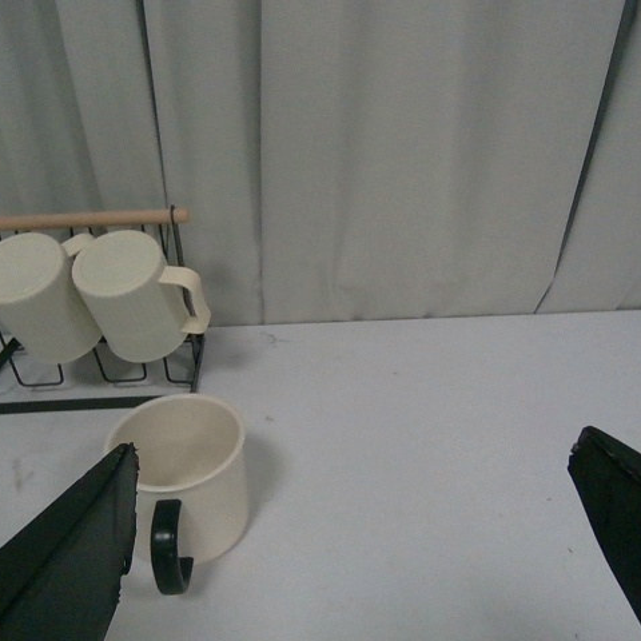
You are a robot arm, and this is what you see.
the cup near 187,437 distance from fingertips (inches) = 13.0
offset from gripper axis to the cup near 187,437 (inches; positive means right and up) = (-3.5, -8.3)
